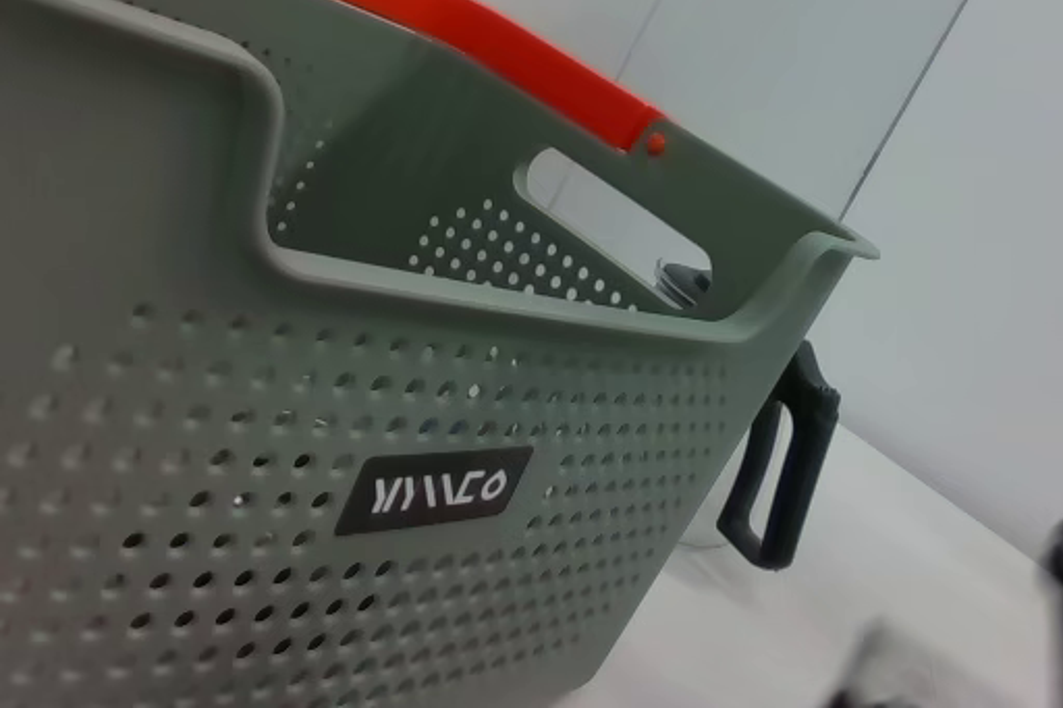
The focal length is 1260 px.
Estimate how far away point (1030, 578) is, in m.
0.861
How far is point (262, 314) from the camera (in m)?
0.241
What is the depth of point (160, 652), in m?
0.270
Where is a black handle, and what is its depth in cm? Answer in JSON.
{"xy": [800, 391], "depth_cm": 58.3}
